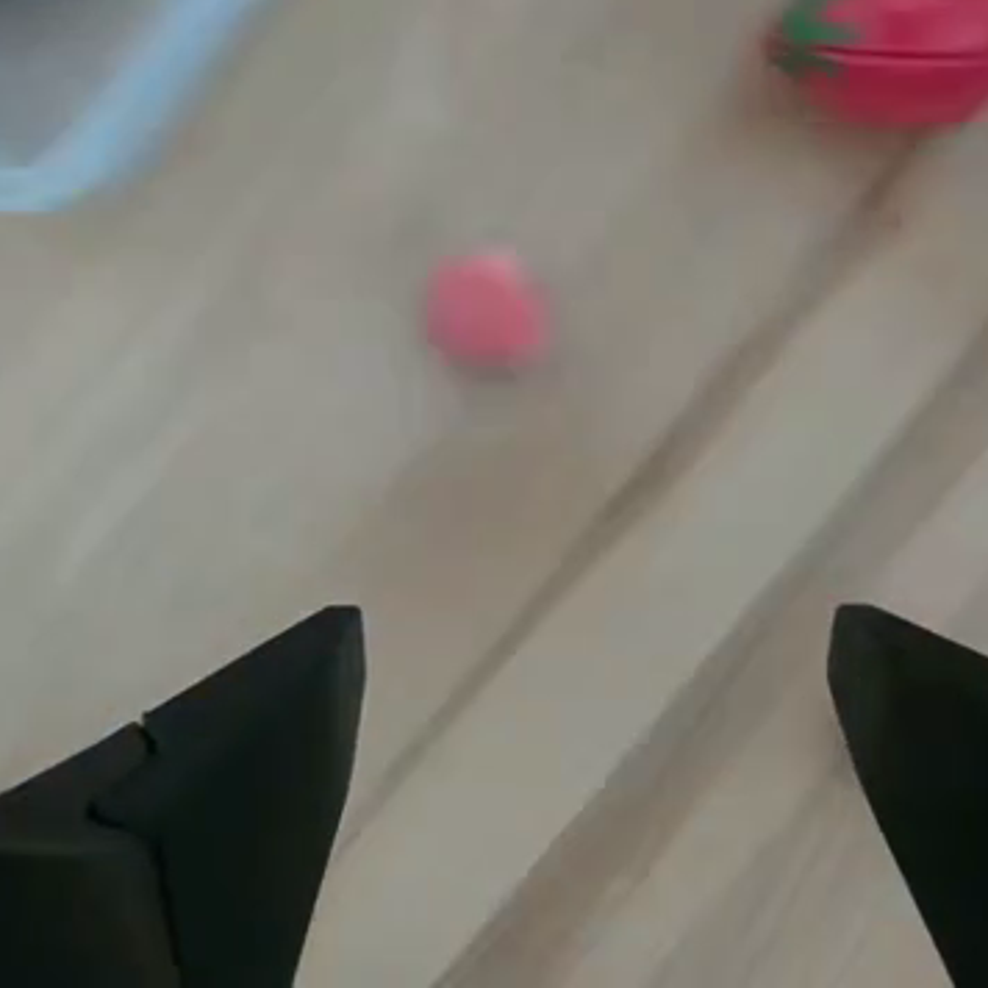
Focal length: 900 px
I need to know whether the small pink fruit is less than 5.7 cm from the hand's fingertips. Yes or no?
no
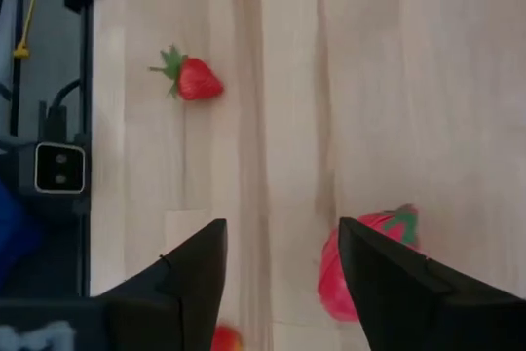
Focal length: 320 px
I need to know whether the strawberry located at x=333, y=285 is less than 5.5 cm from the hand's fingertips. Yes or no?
no
